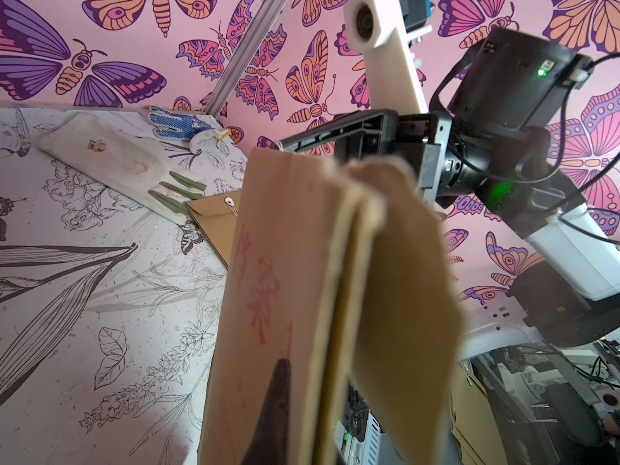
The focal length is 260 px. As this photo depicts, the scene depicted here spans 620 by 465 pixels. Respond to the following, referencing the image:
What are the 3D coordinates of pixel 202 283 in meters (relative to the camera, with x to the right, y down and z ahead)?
(-0.192, 0.084, 0.453)

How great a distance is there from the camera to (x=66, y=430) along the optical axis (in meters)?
0.252

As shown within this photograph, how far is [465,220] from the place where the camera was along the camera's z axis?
0.708 metres

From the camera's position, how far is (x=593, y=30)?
1.724 ft

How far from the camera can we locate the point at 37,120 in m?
0.397

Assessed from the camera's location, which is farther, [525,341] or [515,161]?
[525,341]

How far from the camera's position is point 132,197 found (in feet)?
1.447

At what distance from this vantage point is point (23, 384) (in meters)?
0.247

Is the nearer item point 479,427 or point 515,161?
point 515,161

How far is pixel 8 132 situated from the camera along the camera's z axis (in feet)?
1.168

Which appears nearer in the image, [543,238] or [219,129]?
[543,238]

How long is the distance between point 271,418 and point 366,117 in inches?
6.67

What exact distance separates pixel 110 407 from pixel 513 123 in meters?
0.470

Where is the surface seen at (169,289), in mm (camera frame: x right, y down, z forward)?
(-225, 85, 406)

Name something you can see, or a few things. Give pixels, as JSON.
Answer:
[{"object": "file bag", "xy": [297, 262]}]

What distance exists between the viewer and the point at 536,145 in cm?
22.5

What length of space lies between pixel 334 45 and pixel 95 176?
0.614m

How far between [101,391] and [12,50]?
18.56 inches
